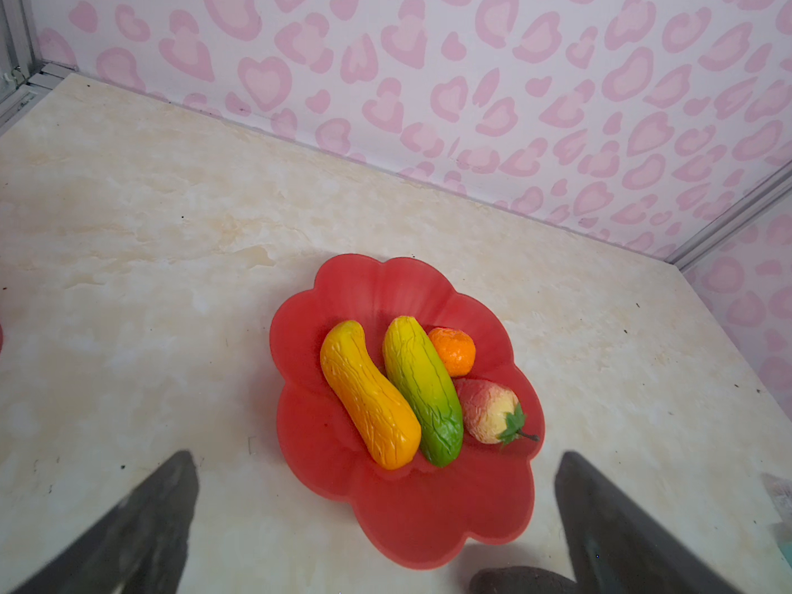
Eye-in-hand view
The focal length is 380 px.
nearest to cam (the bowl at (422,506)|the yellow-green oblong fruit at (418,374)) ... the bowl
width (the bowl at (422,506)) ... 25 cm
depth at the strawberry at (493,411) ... 32 cm
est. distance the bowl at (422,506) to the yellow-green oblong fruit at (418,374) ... 9 cm
